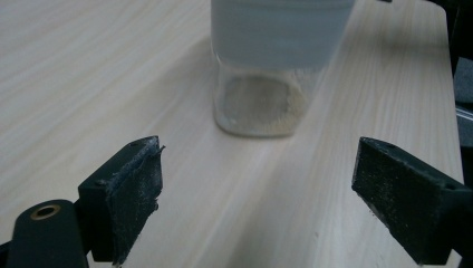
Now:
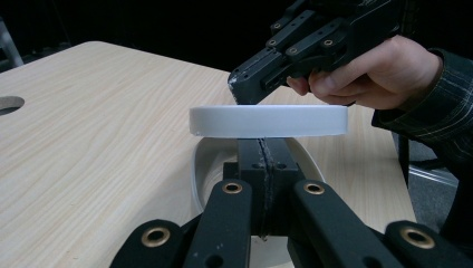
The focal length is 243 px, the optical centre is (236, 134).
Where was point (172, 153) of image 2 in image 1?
[198, 23]
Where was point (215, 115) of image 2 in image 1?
moved
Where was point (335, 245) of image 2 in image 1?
on the gripper
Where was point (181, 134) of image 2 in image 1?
[208, 9]
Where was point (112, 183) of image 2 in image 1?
[140, 42]
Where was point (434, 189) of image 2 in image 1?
out of view
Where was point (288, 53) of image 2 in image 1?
out of view
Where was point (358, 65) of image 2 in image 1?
out of view
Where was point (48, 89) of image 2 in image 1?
out of view
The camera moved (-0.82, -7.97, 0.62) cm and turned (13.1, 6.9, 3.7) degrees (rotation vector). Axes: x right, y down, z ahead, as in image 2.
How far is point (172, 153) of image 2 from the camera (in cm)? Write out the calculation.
Match in image 1: (198, 23)
Lens distortion: small
Corrected for the turn = (198, 23) rotated by (-13.1, -6.9, -3.7) degrees = (166, 86)
Disparity in y = 86 - 153 = -67 px
Pixels from centre = 86 - 134 = -48 px
Depth = (focal length * move down - pixels from centre * move ahead) / disparity = (243 * (-7.97) - (-48) * 0.62) / (-67) = (-1936.71 - (-29.76)) / (-67) = -1906.95 / (-67) = 28.5 cm
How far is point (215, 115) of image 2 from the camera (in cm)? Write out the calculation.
Match in image 1: it moved, so can't triangulate
Depth by eye ≈ 8.5 cm
